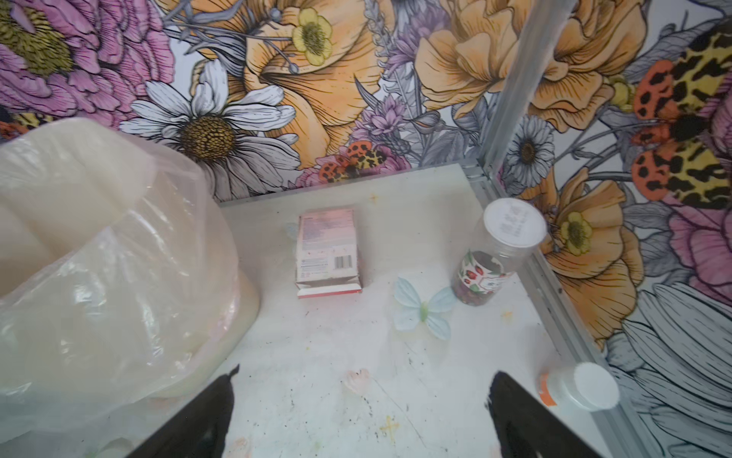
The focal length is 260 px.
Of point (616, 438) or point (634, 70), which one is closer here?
point (634, 70)

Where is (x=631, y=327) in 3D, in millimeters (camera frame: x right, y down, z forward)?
(362, 108, 339)

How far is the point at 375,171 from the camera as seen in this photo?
60.5 centimetres

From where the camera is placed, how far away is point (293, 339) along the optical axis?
0.395 metres

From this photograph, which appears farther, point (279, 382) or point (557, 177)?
point (557, 177)

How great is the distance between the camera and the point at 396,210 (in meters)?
0.513

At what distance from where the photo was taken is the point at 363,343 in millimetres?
384

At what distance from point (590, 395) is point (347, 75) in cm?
51.6

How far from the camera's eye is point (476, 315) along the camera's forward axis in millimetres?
394

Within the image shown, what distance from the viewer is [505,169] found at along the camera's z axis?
551 mm

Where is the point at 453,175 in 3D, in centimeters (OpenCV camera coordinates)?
(20.4, -12.8, 55.2)

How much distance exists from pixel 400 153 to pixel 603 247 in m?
0.383

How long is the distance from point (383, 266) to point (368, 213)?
11.5 cm

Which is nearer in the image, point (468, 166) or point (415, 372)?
point (415, 372)

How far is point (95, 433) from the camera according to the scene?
347 mm

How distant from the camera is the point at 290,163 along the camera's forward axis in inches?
21.78

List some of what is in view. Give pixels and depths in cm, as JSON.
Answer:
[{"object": "dark reddish dried flower tea", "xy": [471, 294], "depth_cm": 37.4}, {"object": "small pink-and-red carton", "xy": [328, 254], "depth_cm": 41.8}, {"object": "orange label", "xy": [544, 391], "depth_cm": 31.8}]

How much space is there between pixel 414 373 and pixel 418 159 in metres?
0.423
